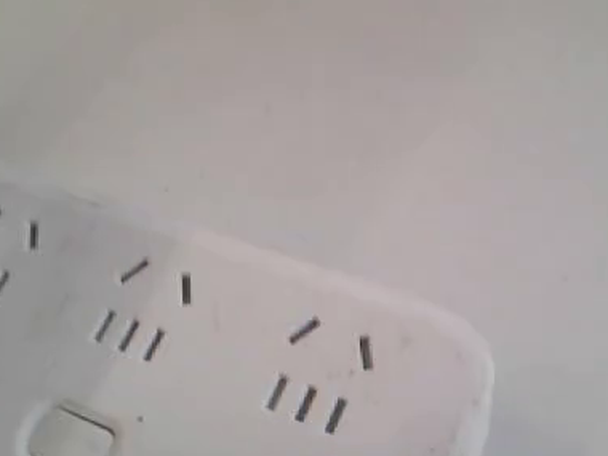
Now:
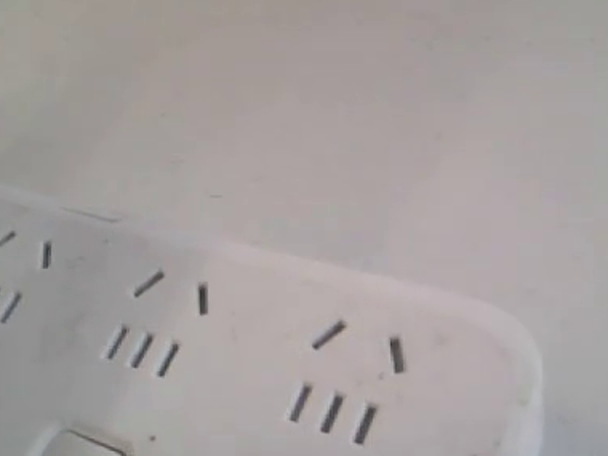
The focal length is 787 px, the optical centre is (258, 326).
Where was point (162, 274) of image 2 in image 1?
[147, 262]
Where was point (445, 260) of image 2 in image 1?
[405, 258]
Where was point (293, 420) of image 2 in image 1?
[270, 408]
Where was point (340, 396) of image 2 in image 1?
[313, 388]
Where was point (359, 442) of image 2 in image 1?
[330, 432]
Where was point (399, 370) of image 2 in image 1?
[367, 367]
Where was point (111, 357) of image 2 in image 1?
[99, 340]
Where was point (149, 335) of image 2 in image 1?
[135, 320]
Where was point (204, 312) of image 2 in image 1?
[187, 302]
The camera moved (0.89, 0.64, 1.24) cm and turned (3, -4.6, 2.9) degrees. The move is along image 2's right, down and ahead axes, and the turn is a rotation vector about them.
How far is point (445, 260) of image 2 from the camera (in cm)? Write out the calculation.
In image 1: (405, 258)
Lens distortion: small
With the camera's turn undone = (405, 258) rotated by (-3, 4.6, -2.9) degrees = (468, 289)
Parallax in y = 289 - 260 = 29 px
Pixels from centre = 289 - 326 = -37 px
Depth = (focal length * move down - pixels from centre * move ahead) / parallax = (787 * 0.64 - (-37) * 1.24) / 29 = (503.68 - (-45.88)) / 29 = 549.56 / 29 = 19.0 cm
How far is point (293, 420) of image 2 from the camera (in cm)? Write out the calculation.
In image 1: (270, 408)
Lens distortion: small
With the camera's turn undone = (270, 408) rotated by (-3, 4.6, -2.9) degrees = (339, 448)
Parallax in x = 339 - 293 = 46 px
Pixels from centre = 339 - 258 = 81 px
Depth = (focal length * move right - pixels from centre * move ahead) / parallax = (787 * 0.89 - 81 * 1.24) / 46 = (700.43 - 100.44) / 46 = 599.99 / 46 = 13.0 cm
